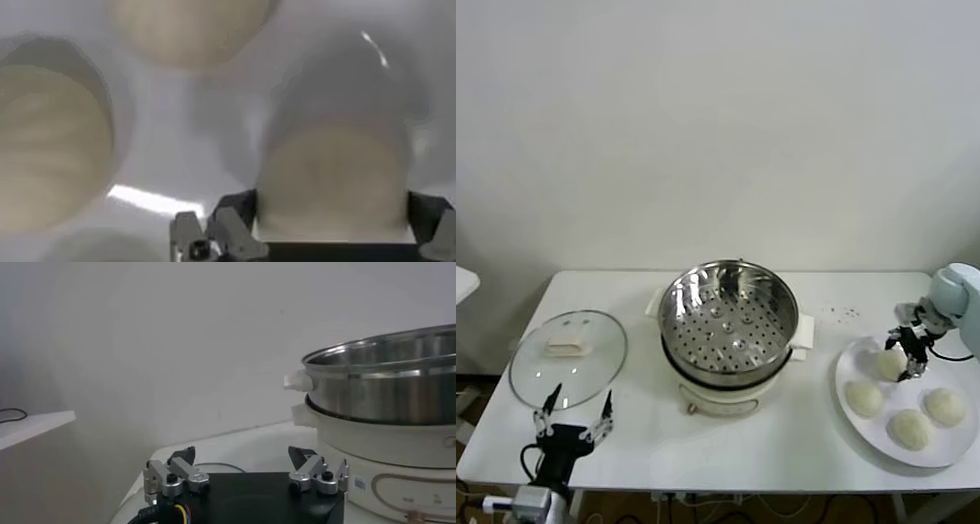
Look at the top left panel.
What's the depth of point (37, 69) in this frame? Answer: 0.227 m
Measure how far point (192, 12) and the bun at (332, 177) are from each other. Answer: 0.107 m
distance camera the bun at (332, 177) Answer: 0.225 m
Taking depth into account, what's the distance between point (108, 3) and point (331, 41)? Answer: 0.113 m
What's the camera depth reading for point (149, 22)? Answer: 0.223 m
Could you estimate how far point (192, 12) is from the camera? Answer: 0.217 m
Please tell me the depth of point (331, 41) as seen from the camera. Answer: 0.228 m
